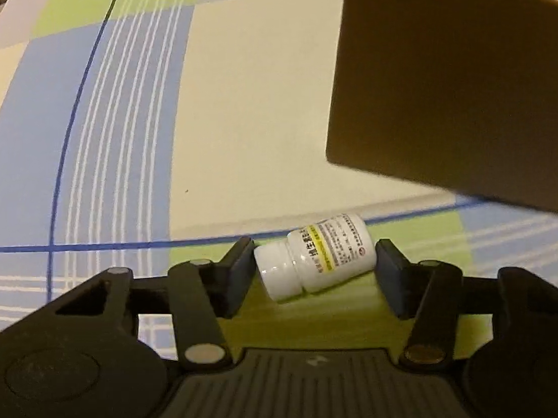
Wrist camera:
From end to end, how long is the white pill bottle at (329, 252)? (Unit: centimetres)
4.3 cm
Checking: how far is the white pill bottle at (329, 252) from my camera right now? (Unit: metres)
0.135 m
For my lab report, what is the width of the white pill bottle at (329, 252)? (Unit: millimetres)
25 mm
